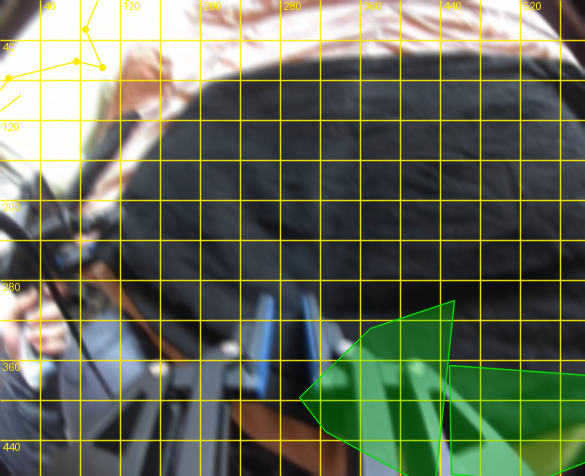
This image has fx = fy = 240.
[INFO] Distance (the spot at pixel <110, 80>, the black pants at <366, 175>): 86 centimeters.
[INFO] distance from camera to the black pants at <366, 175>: 13 centimeters.
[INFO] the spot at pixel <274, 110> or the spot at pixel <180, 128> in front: The spot at pixel <274, 110>.
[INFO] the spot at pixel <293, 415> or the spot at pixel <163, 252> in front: The spot at pixel <293, 415>.
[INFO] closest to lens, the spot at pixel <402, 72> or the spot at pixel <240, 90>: The spot at pixel <402, 72>.
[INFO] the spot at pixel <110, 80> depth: 49 centimeters.
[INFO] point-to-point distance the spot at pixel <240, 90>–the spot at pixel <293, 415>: 25 centimeters.
